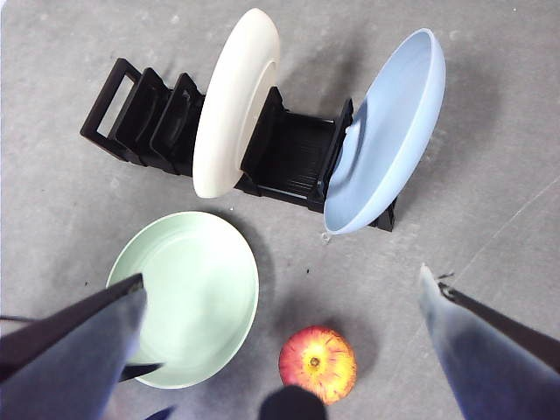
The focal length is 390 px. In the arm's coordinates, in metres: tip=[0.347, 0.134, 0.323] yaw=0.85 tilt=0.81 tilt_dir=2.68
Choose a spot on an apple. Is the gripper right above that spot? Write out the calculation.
Apple: pixel (318, 364)
Where the gripper would land: (360, 348)
Error right in the image ~ -0.033 m
Error up in the image ~ -0.017 m
Image right, in the arm's axes = (cos(yaw), sin(yaw)) = (cos(0.85), sin(0.85)) = (0.660, 0.751)
Image up, in the arm's axes = (-sin(yaw), cos(yaw)) = (-0.751, 0.660)
Move = error right * image right + error up * image up = -0.033 * (0.660, 0.751) + (-0.017) * (-0.751, 0.660) = (-0.009, -0.036) m
New position = tip + move = (0.347, 0.134) + (-0.009, -0.036) = (0.338, 0.098) m
Length of the move = sqrt((-0.009)**2 + (-0.036)**2) = 0.037 m
Lined up (within 0.02 m)? 0.037 >= 0.02, so no
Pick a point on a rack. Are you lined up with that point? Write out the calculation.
Rack: pixel (140, 118)
Where the gripper would land: (360, 348)
Error right in the image ~ -0.253 m
Error up in the image ~ 0.271 m
Image right, in the arm's axes = (cos(yaw), sin(yaw)) = (cos(0.85), sin(0.85)) = (0.660, 0.751)
Image up, in the arm's axes = (-sin(yaw), cos(yaw)) = (-0.751, 0.660)
Move = error right * image right + error up * image up = -0.253 * (0.660, 0.751) + 0.271 * (-0.751, 0.660) = (-0.371, -0.011) m
New position = tip + move = (0.347, 0.134) + (-0.371, -0.011) = (-0.024, 0.123) m
Length of the move = sqrt((-0.371)**2 + (-0.011)**2) = 0.371 m
Lined up (within 0.02 m)? 0.371 >= 0.02, so no
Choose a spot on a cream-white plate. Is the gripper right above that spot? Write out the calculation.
Cream-white plate: pixel (234, 101)
Where the gripper would land: (360, 348)
Error right in the image ~ -0.079 m
Error up in the image ~ 0.184 m
Image right, in the arm's axes = (cos(yaw), sin(yaw)) = (cos(0.85), sin(0.85)) = (0.660, 0.751)
Image up, in the arm's axes = (-sin(yaw), cos(yaw)) = (-0.751, 0.660)
Move = error right * image right + error up * image up = -0.079 * (0.660, 0.751) + 0.184 * (-0.751, 0.660) = (-0.190, 0.062) m
New position = tip + move = (0.347, 0.134) + (-0.190, 0.062) = (0.157, 0.196) m
Length of the move = sqrt((-0.190)**2 + 0.062**2) = 0.200 m
Lined up (within 0.02 m)? 0.200 >= 0.02, so no
